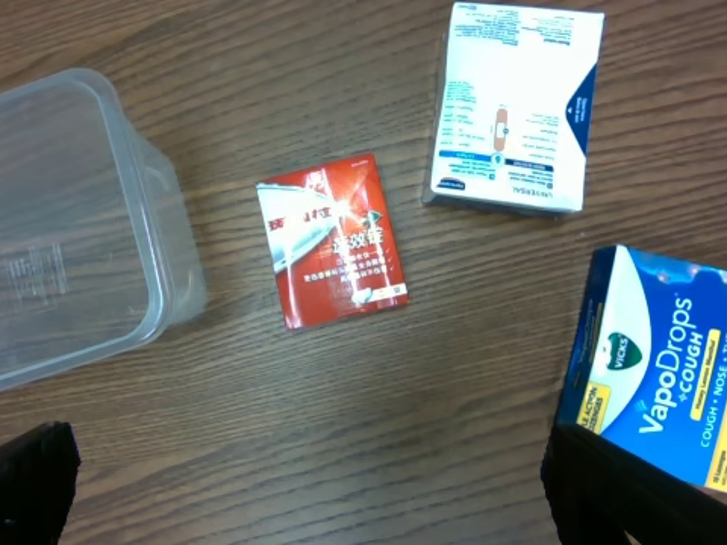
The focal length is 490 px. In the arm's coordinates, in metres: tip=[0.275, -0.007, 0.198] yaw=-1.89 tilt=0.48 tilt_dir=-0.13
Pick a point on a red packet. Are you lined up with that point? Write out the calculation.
Red packet: pixel (340, 274)
Where the gripper would land: (337, 342)
Error right in the image ≈ 0.002 m
Error up in the image ≈ 0.041 m
Image right, in the arm's axes = (cos(yaw), sin(yaw)) = (cos(-1.89), sin(-1.89)) = (-0.314, -0.949)
Image up, in the arm's axes = (-sin(yaw), cos(yaw)) = (0.949, -0.314)
Move = error right × image right + error up × image up = 0.002 × (-0.314, -0.949) + 0.041 × (0.949, -0.314) = (0.038, -0.015) m
New position = tip + move = (0.275, -0.007) + (0.038, -0.015) = (0.313, -0.022) m
Length of the move = √(0.038² + (-0.015)²) = 0.041 m
Lined up (within 0.02 m)? 0.041 ≥ 0.02, so no
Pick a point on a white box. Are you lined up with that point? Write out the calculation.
White box: pixel (521, 50)
Where the gripper would land: (337, 342)
Error right in the image ≈ 0.100 m
Error up in the image ≈ 0.162 m
Image right, in the arm's axes = (cos(yaw), sin(yaw)) = (cos(-1.89), sin(-1.89)) = (-0.314, -0.949)
Image up, in the arm's axes = (-sin(yaw), cos(yaw)) = (0.949, -0.314)
Move = error right × image right + error up × image up = 0.100 × (-0.314, -0.949) + 0.162 × (0.949, -0.314) = (0.122, -0.146) m
New position = tip + move = (0.275, -0.007) + (0.122, -0.146) = (0.397, -0.153) m
Length of the move = √(0.122² + (-0.146)²) = 0.190 m
Lined up (within 0.02 m)? 0.190 ≥ 0.02, so no
